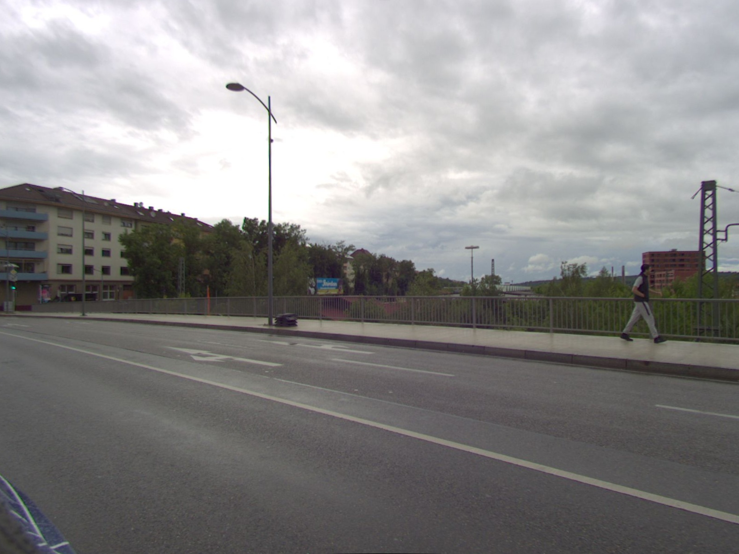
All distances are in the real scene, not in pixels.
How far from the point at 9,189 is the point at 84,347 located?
7762cm

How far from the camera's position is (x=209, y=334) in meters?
16.8

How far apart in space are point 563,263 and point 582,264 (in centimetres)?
189

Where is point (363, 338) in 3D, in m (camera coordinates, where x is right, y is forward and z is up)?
(-0.15, 13.30, -1.71)

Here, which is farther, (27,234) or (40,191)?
(40,191)

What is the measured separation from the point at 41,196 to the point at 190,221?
21735 millimetres

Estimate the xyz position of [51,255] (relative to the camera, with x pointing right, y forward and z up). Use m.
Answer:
(-49.52, 73.83, 3.34)

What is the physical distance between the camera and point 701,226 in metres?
16.0

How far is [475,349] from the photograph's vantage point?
10.7m

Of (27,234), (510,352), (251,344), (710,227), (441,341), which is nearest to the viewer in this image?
(510,352)

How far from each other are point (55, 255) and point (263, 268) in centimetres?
5481

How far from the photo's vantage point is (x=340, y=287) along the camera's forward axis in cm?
6169

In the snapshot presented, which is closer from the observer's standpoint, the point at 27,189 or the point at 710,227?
the point at 710,227

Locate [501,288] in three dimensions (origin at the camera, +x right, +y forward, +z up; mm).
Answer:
(20096, 69170, -1734)

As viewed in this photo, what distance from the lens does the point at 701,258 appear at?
52.1 feet

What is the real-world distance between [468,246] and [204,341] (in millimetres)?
33028

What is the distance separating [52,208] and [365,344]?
79655 millimetres

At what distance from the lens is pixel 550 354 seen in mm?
9505

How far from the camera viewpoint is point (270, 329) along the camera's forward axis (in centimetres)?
1647

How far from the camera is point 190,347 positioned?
1177 cm

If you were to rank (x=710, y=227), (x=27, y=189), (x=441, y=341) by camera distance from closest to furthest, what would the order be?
(x=441, y=341)
(x=710, y=227)
(x=27, y=189)

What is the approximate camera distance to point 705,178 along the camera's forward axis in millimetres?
15891

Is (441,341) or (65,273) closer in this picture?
(441,341)
